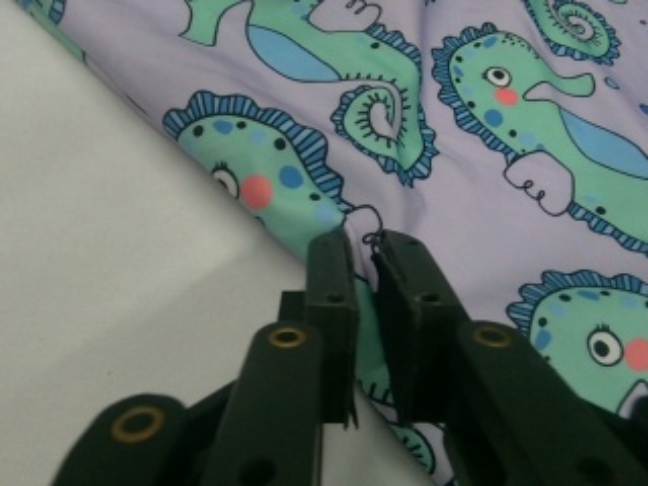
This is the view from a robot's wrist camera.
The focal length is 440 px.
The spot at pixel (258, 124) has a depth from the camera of 9.9 cm.
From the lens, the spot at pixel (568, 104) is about 15.7 cm away.
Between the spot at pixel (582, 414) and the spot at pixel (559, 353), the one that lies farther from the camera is the spot at pixel (559, 353).
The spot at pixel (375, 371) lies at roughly 8.9 cm from the camera.
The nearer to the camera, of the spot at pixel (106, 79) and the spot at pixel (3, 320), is the spot at pixel (3, 320).
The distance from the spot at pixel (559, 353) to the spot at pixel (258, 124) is 8.4 cm.
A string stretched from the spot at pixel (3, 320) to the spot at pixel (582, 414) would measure 10.9 cm.
